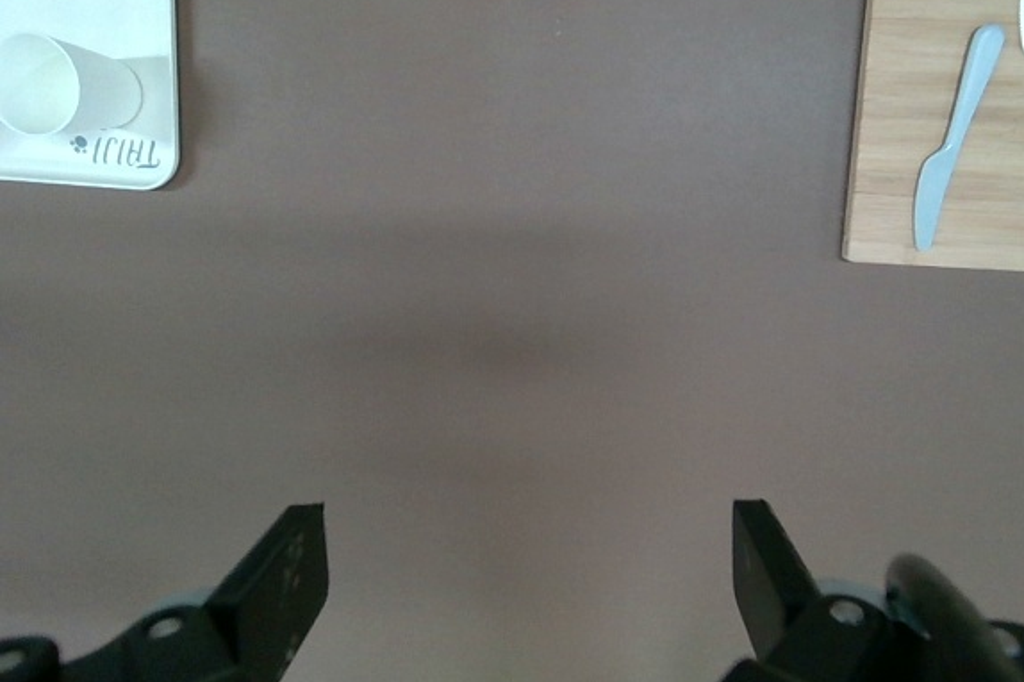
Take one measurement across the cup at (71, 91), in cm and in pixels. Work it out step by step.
True size ≈ 6.3 cm
Edges: (71, 45), (71, 131)
Size in pixels = 131 - 45 = 86 px
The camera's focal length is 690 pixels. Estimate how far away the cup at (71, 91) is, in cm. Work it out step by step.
Distance = focal length · true size / size in pixels = 690 · 6.3 / 86 = 50.5 cm
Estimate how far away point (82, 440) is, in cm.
65.0
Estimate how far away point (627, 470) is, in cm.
61.0
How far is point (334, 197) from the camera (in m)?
0.59
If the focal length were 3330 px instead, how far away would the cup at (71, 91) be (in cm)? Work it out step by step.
Distance = focal length · true size / size in pixels = 3330 · 6.3 / 86 = 243.9 cm
